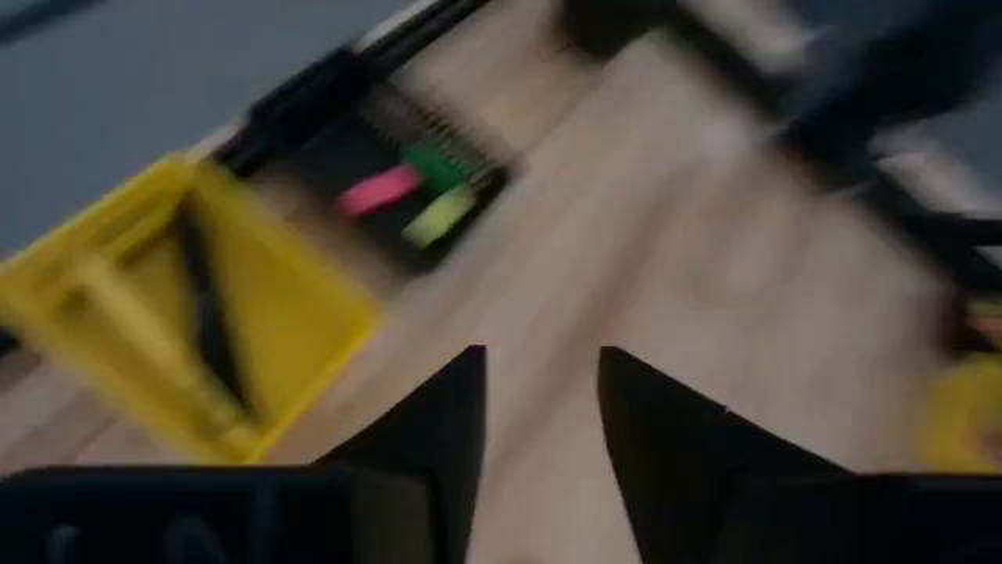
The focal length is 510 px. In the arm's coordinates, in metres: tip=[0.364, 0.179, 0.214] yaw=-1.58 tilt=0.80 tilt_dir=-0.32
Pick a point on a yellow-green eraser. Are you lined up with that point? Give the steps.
Yellow-green eraser: pixel (442, 215)
Where the gripper would land if lowered vertically: (411, 457)
Gap right in the picture ≈ 0.009 m
Gap up in the picture ≈ 0.161 m
Picture right, in the arm's axes = (cos(yaw), sin(yaw)) = (cos(-1.58), sin(-1.58)) = (-0.009, -1.000)
Picture up, in the arm's axes = (-sin(yaw), cos(yaw)) = (1.000, -0.009)
Move = gap right · picture right + gap up · picture up = 0.009 · (-0.009, -1.000) + 0.161 · (1.000, -0.009) = (0.161, -0.010) m
New position = tip + move = (0.364, 0.179) + (0.161, -0.010) = (0.525, 0.169) m
Length of the move = √(0.161² + (-0.010)²) = 0.161 m
Lined up (within 0.02 m)? 0.161 ≥ 0.02, so no
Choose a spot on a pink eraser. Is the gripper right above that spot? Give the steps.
Pink eraser: pixel (378, 188)
Where the gripper would land if lowered vertically: (411, 457)
Gap right in the picture ≈ -0.038 m
Gap up in the picture ≈ 0.175 m
Picture right, in the arm's axes = (cos(yaw), sin(yaw)) = (cos(-1.58), sin(-1.58)) = (-0.009, -1.000)
Picture up, in the arm's axes = (-sin(yaw), cos(yaw)) = (1.000, -0.009)
Move = gap right · picture right + gap up · picture up = -0.038 · (-0.009, -1.000) + 0.175 · (1.000, -0.009) = (0.175, 0.036) m
New position = tip + move = (0.364, 0.179) + (0.175, 0.036) = (0.539, 0.215) m
Length of the move = √(0.175² + 0.036²) = 0.179 m
Lined up (within 0.02 m)? 0.179 ≥ 0.02, so no
